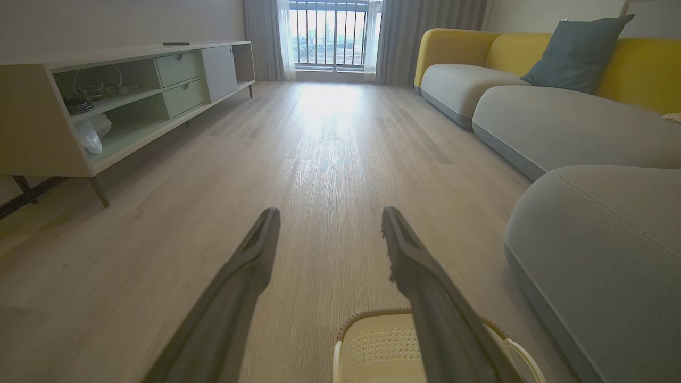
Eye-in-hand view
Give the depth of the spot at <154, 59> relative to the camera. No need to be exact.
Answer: 1.1 meters.
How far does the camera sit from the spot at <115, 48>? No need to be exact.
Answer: 1.3 meters.
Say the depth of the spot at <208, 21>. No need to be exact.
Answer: 2.3 meters.
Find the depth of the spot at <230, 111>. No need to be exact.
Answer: 2.2 meters.
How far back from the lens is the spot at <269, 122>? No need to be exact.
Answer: 1.9 meters.
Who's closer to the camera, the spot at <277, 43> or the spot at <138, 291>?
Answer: The spot at <138, 291>.
